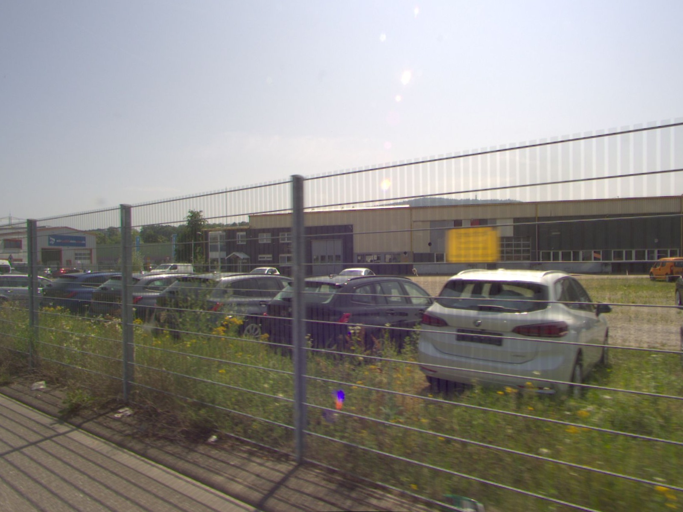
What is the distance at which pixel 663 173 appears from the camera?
73.2 inches

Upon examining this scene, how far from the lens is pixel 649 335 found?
962 cm

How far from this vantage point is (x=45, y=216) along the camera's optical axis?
576 centimetres

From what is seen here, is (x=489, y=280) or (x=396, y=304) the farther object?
(x=396, y=304)

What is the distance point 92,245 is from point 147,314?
1.23m

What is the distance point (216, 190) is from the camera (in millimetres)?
3668

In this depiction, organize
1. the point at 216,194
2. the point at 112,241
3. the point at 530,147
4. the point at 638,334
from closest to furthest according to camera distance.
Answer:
1. the point at 530,147
2. the point at 216,194
3. the point at 112,241
4. the point at 638,334

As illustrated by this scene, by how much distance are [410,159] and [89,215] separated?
4211 mm

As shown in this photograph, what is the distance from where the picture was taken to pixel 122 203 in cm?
450

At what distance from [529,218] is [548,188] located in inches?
2057

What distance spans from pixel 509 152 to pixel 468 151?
0.22 meters

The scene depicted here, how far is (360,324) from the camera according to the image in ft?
16.4

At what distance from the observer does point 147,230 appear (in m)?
4.33

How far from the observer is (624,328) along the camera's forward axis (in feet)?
34.2

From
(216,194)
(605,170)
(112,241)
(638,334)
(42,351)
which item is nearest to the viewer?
(605,170)

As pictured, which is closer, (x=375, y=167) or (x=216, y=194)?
(x=375, y=167)

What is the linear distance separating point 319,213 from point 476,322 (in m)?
2.51

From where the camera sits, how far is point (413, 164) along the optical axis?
8.42 feet

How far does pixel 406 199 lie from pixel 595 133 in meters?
1.06

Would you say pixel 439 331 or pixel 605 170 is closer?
pixel 605 170

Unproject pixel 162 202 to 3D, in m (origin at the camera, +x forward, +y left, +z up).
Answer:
(4.14, 1.72, 0.50)

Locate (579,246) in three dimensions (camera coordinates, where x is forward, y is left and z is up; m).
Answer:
(47.91, -27.93, 1.06)

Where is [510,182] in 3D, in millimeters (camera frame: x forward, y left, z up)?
(2280, -932, 388)
